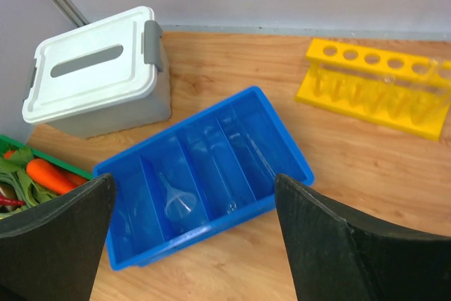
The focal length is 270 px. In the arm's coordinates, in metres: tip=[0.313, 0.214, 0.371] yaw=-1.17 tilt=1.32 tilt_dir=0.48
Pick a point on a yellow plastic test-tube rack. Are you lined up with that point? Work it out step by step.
Yellow plastic test-tube rack: pixel (377, 88)
Spot straight below the gripper: (256, 243)
Offset right in the image ≈ 0.222 m
Offset up in the image ≈ 0.225 m
Image right, in the arm's axes = (cos(yaw), sin(yaw)) = (cos(-1.17), sin(-1.17)) = (0.390, -0.921)
Image up, in the arm's axes = (-sin(yaw), cos(yaw)) = (0.921, 0.390)
Move = offset right * image right + offset up * image up = 0.222 * (0.390, -0.921) + 0.225 * (0.921, 0.390) = (0.294, -0.117) m
New position = tip + move = (0.313, 0.214) + (0.294, -0.117) = (0.607, 0.097) m
Length of the move = sqrt(0.294^2 + (-0.117)^2) = 0.316 m
Lined up (within 0.02 m)? 0.316 >= 0.02, so no
